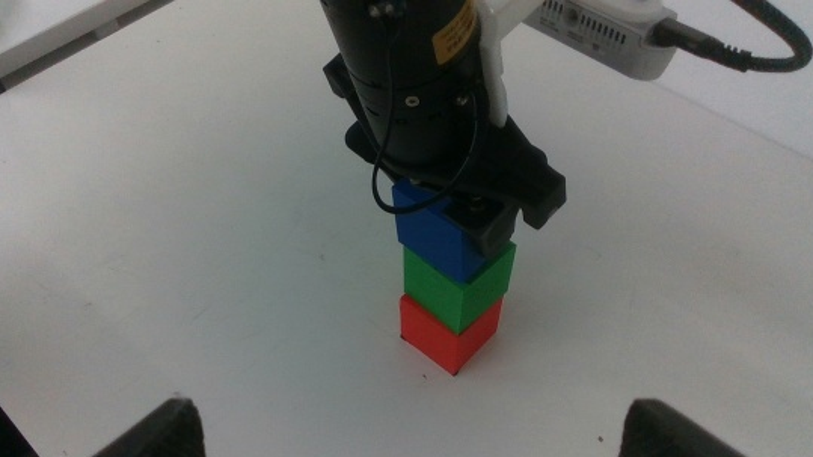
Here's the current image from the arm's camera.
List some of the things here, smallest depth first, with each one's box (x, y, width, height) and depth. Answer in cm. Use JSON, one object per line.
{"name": "green cube", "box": [404, 243, 112, 90], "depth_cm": 41.3}
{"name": "red cube", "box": [400, 296, 102, 80], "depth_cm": 46.5}

